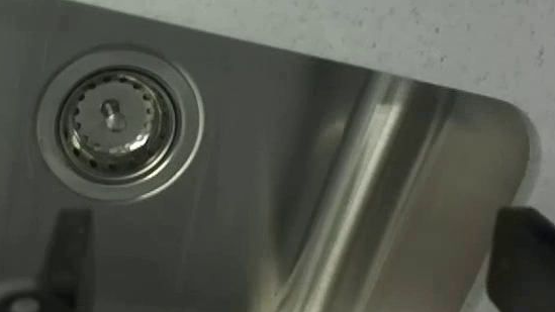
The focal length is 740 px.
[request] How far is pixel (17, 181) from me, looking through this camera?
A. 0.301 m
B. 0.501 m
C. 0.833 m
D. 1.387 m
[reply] B. 0.501 m
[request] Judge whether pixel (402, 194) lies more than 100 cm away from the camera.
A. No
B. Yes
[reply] A. No
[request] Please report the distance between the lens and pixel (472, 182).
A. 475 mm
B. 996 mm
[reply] A. 475 mm
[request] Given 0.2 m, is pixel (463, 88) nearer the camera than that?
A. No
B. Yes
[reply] A. No
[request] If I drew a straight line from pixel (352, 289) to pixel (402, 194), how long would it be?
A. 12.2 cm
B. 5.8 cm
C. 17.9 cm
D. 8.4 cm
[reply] D. 8.4 cm
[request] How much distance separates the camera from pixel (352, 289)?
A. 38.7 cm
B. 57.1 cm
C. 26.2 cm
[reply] B. 57.1 cm
